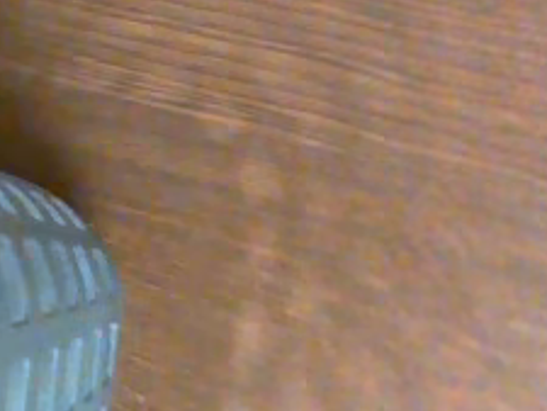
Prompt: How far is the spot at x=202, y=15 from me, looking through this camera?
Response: About 32 cm

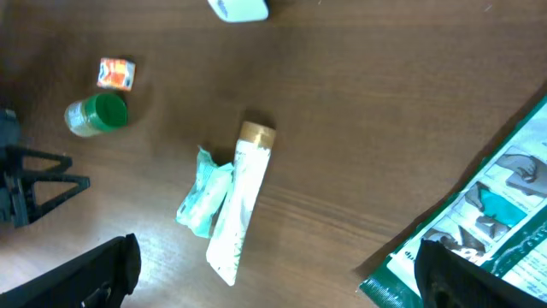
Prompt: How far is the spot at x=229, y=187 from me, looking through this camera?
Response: About 38 cm

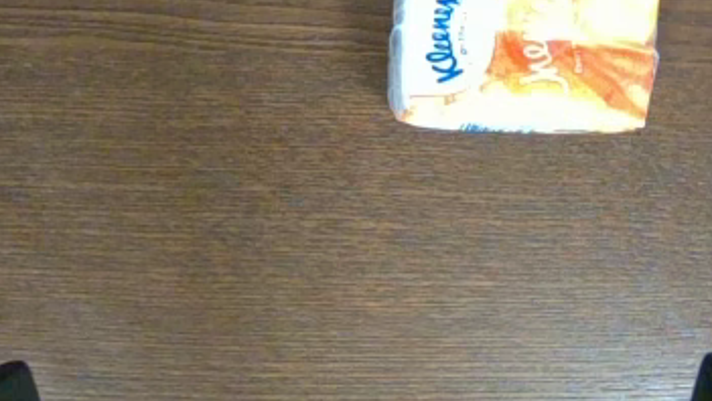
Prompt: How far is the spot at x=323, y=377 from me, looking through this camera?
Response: About 22 cm

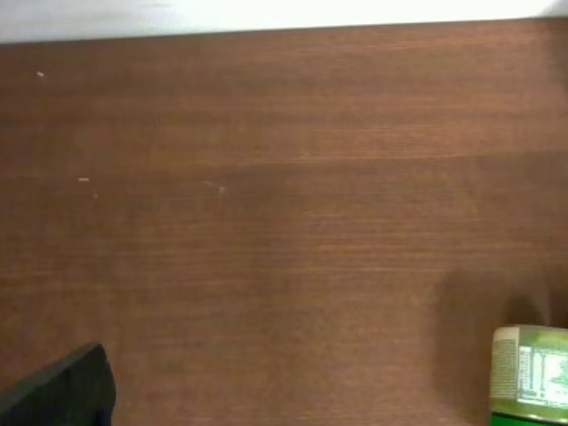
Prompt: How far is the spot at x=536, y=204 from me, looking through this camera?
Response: About 40 cm

